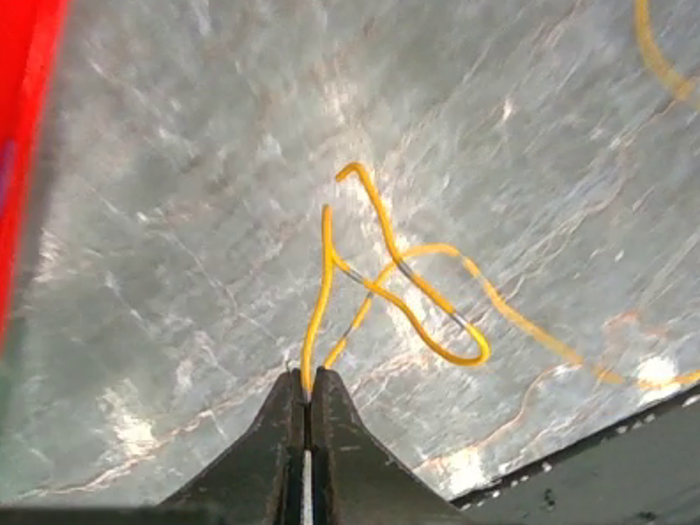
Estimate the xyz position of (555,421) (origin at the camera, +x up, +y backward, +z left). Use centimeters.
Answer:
(-5.7, -24.9, -7.4)

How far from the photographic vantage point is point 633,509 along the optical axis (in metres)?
0.268

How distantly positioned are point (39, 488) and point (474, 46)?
18.5 centimetres

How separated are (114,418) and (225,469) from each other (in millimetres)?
126

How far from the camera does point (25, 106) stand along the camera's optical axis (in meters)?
0.148

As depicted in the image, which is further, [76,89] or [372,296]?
[372,296]

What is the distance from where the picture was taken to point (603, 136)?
0.742 ft

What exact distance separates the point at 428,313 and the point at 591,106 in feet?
0.269

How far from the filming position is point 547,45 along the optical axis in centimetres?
21.3

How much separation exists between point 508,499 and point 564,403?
0.041m

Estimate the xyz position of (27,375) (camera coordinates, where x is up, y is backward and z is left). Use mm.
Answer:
(-32, -193, 93)

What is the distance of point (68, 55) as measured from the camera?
0.177m

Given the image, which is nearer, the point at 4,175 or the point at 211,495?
the point at 211,495

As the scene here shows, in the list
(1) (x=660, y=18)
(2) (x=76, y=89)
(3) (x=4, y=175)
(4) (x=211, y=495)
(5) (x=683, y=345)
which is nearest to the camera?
(4) (x=211, y=495)

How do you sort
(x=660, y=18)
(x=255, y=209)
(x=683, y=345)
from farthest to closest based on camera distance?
1. (x=683, y=345)
2. (x=660, y=18)
3. (x=255, y=209)

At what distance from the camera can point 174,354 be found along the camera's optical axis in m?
0.203

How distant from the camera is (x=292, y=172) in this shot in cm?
20.1

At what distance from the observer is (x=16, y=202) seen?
15.4 cm

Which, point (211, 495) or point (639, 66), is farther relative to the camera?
point (639, 66)

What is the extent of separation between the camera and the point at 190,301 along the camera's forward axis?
0.201 m

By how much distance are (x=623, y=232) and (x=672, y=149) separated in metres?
0.031

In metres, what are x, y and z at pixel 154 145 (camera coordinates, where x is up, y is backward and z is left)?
(0.032, -0.188, 0.053)

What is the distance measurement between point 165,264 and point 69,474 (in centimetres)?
7.2
